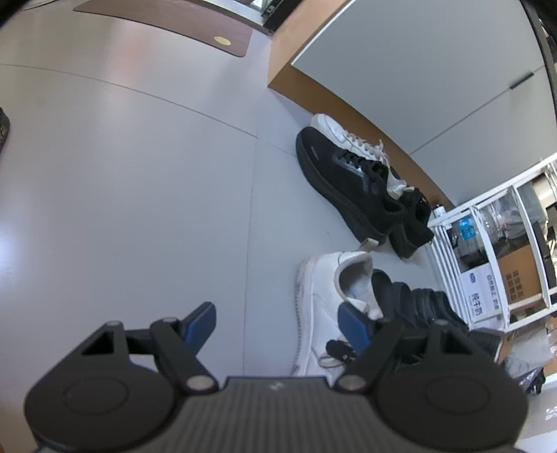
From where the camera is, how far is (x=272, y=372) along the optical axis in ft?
0.99

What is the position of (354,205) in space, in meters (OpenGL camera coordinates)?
(0.156, 0.077, -0.476)

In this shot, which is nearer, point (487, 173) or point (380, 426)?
point (380, 426)

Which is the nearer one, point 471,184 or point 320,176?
point 320,176

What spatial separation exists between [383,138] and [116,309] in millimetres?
771

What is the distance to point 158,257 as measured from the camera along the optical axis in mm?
277

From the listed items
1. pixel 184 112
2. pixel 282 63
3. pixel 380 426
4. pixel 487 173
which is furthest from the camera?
pixel 487 173

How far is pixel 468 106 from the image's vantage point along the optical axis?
1.628 ft

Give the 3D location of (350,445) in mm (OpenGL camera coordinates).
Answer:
(15, -40, -37)

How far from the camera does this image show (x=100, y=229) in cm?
24.6

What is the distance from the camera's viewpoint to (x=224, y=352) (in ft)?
0.92

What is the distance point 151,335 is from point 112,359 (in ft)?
0.07

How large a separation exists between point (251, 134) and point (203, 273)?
287 mm

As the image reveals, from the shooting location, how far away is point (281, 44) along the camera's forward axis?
0.59 m

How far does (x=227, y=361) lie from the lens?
0.907 feet

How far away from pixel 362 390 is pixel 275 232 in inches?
13.48

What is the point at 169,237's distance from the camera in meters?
0.29
